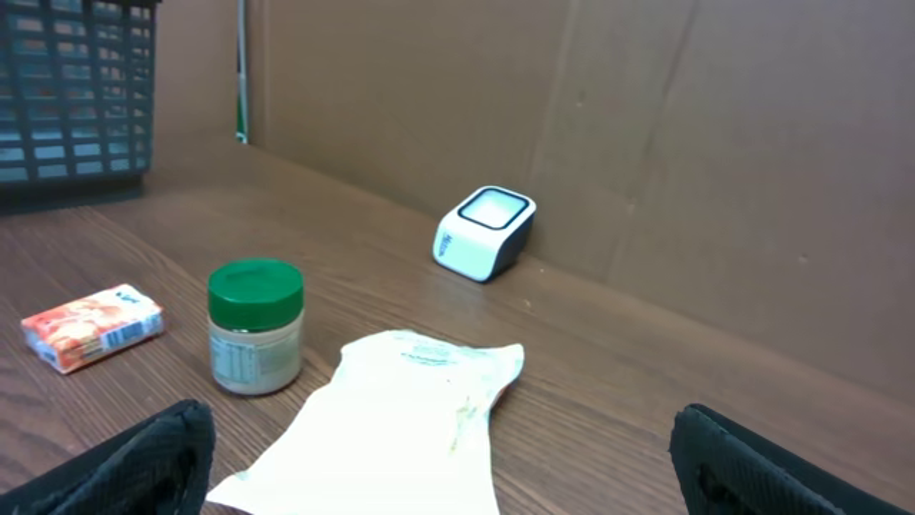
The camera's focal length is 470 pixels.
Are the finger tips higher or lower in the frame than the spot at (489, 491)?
higher
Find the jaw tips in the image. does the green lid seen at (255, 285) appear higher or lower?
higher
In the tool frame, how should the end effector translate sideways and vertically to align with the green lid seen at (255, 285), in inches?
6 in to the left and 3 in down
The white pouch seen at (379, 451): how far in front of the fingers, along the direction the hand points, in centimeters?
14 cm
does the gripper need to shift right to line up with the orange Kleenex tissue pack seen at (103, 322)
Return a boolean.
false
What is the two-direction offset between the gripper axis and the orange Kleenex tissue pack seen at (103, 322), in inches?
11 in to the left and 5 in down
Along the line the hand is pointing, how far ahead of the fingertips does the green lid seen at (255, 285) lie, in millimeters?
218 mm
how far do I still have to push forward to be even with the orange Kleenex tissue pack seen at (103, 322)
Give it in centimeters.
23 cm
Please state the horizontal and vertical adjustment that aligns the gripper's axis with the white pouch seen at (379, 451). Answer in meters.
0.05 m to the left and 0.16 m down
